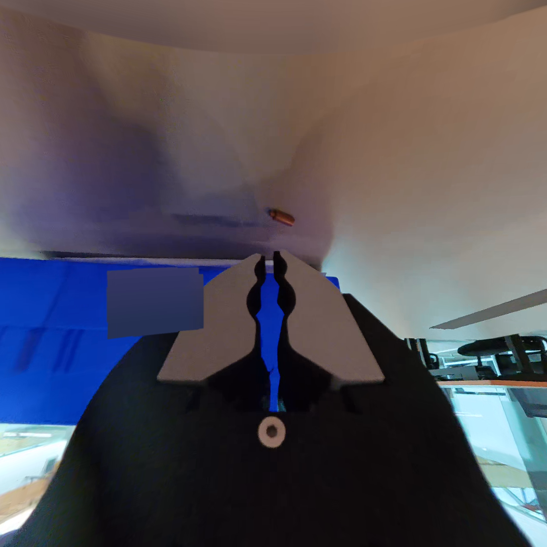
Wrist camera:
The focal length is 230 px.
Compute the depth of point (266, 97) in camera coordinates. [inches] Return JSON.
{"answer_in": 3}
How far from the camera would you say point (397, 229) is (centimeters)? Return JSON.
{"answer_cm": 15}
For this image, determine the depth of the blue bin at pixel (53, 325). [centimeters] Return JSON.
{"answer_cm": 14}
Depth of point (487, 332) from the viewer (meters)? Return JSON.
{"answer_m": 0.42}
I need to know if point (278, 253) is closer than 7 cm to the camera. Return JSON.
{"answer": false}
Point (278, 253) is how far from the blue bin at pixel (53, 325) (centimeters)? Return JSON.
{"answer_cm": 15}
